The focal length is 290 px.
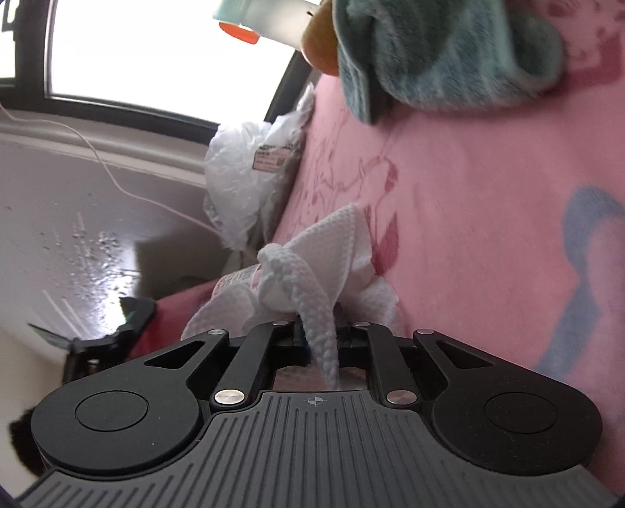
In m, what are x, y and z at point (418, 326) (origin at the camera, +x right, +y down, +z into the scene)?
(0.042, 0.031, 0.116)

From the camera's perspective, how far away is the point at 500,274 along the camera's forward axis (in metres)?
0.09

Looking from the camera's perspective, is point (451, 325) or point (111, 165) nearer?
point (451, 325)

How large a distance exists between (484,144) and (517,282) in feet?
0.19

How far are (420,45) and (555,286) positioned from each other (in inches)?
4.51

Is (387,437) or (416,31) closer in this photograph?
(387,437)

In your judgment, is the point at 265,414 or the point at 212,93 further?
the point at 212,93

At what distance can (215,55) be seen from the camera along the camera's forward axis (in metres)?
0.42

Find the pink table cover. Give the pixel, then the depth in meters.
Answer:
(469, 188), 0.106 meters

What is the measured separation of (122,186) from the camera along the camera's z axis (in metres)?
0.50

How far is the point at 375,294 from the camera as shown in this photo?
0.13 meters

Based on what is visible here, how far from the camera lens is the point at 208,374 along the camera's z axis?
7.2cm

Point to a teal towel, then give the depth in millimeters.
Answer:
[441,51], 98 millimeters

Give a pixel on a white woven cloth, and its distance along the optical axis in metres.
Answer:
(328, 254), 0.130 metres

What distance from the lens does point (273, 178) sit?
33.2 centimetres

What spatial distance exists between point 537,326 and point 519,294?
0.043 ft

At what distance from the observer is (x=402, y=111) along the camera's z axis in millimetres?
164

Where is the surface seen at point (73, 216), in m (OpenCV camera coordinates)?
(-0.624, -0.093, 0.539)

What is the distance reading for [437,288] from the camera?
0.11m

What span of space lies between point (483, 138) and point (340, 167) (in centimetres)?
15.5
